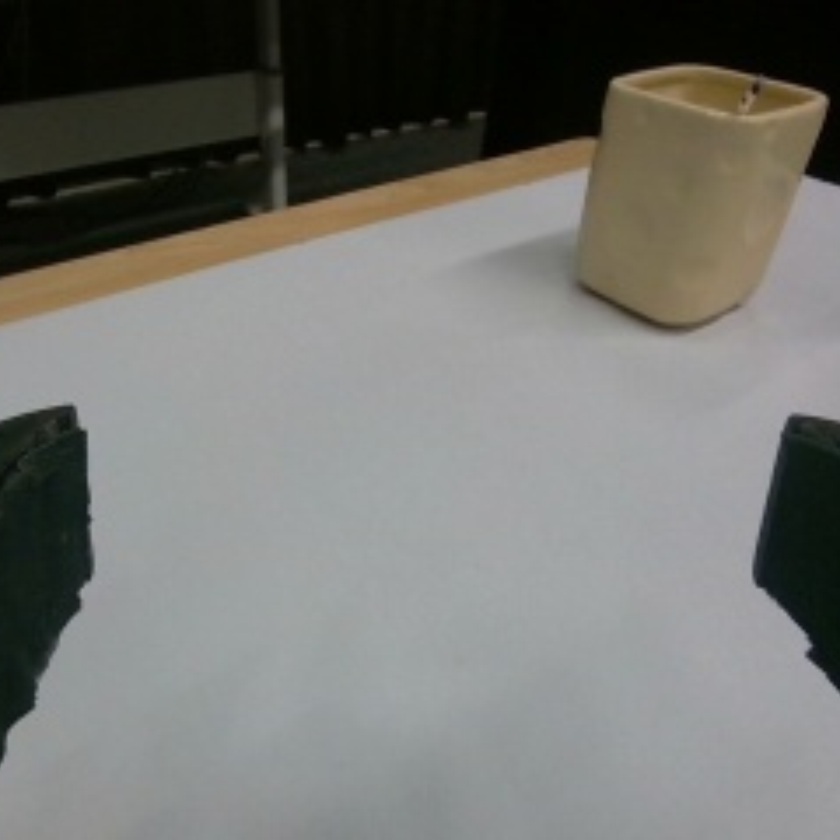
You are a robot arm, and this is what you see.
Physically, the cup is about 141 millimetres in length.
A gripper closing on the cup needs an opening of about 98 millimetres.
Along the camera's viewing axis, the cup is 352 millimetres out.
